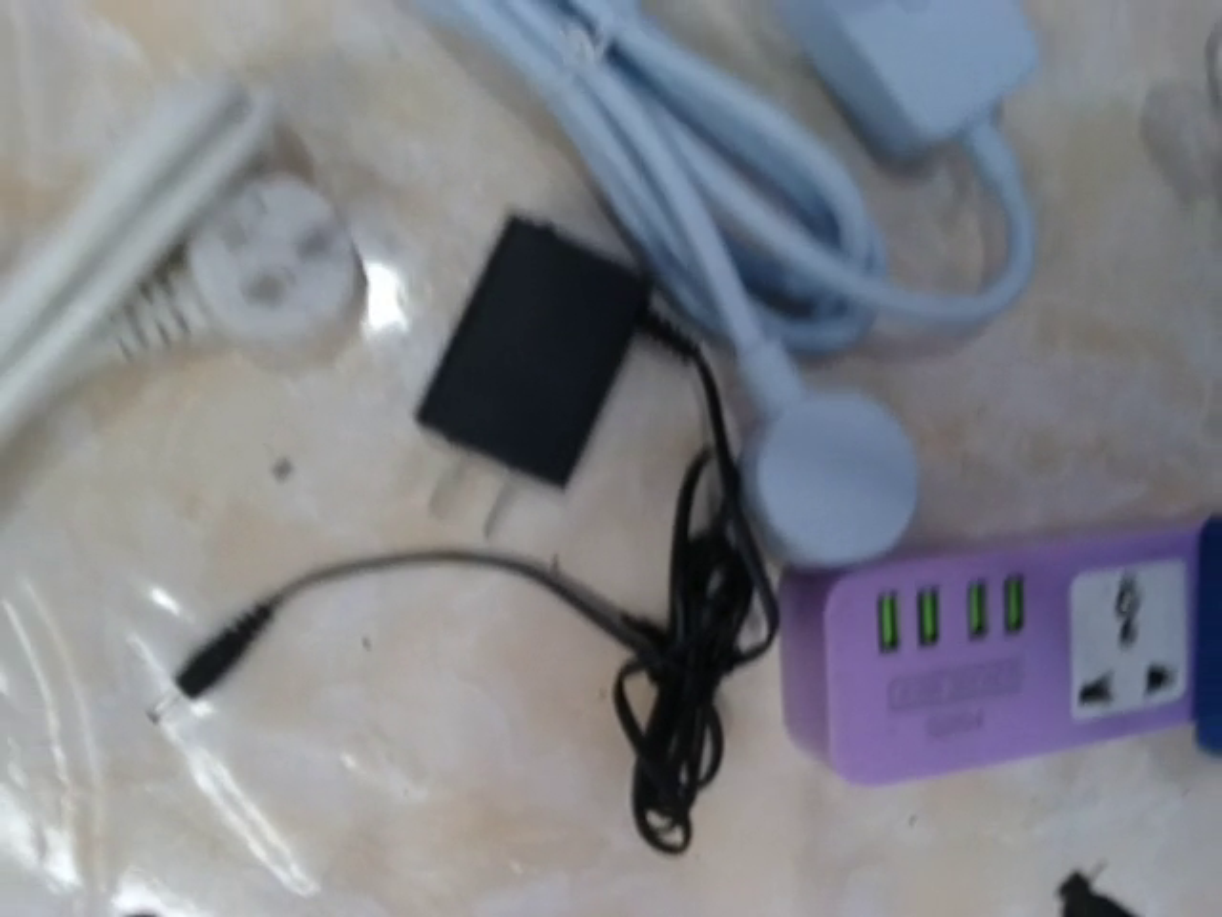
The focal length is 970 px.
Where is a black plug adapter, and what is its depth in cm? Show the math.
Position in the image: (524, 381)
Endpoints: (488, 457), (586, 248)
Size in the image = √((586 - 488)² + (457 - 248)²) = 231 px
Physical size ≈ 4.8 cm
Distance = focal length × physical size / size in the image = 970 × 4.8 / 231 = 20.2 cm
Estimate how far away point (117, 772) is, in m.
0.210
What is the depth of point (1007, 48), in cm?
21.0
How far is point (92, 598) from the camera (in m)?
0.209
